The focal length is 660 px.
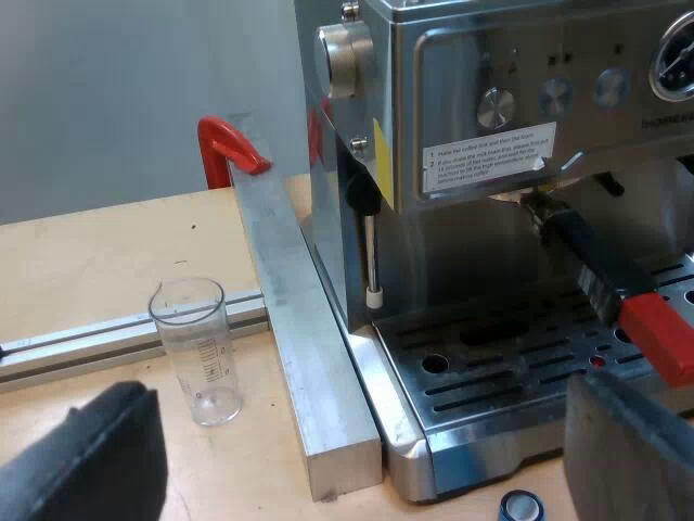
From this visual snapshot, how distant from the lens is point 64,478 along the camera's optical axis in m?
0.084

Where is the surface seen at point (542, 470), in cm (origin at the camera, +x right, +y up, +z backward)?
(13.2, -13.7, -46.8)

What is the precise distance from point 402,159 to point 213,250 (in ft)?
1.385

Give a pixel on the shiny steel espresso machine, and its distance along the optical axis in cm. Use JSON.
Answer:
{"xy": [521, 130], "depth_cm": 31.7}

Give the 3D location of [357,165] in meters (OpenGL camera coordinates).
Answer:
(0.001, 0.073, -0.429)

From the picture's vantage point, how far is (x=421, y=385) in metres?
0.459

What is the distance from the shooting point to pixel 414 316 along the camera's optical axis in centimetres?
51.4

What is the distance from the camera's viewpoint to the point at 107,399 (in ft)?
0.346

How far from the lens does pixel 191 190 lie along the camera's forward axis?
937 mm

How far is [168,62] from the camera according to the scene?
2.860 ft

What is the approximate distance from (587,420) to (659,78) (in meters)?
0.266

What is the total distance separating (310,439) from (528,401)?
0.488ft

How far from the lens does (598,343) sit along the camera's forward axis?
1.589ft

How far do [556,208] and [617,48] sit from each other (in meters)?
0.093

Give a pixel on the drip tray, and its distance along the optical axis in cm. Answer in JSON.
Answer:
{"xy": [510, 358], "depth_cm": 47.7}

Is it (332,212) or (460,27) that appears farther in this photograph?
(332,212)

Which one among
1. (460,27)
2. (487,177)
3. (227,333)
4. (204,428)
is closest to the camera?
(460,27)

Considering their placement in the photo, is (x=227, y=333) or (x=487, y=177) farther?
(x=227, y=333)

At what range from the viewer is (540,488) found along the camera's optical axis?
1.496ft
